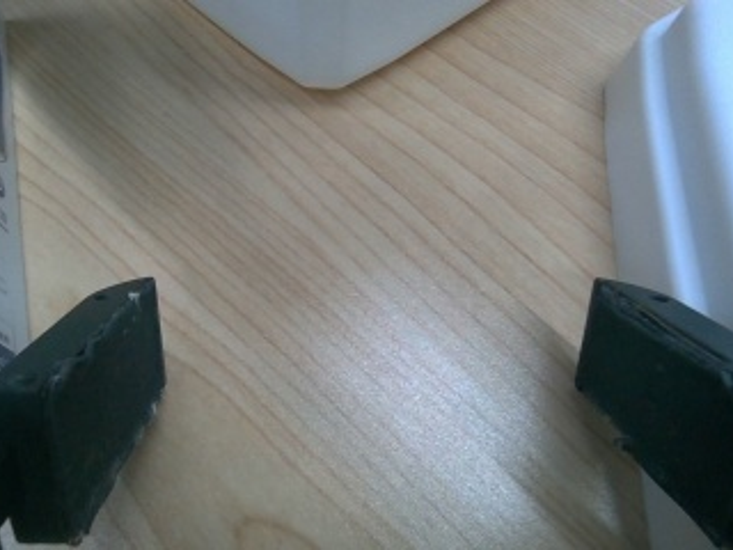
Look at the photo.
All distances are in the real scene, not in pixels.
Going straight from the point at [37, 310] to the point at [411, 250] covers 8.6 cm.
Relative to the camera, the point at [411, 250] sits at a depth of 11.8 cm.
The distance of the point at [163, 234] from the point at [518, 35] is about 12.1 cm.
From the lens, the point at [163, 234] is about 11.6 cm away.
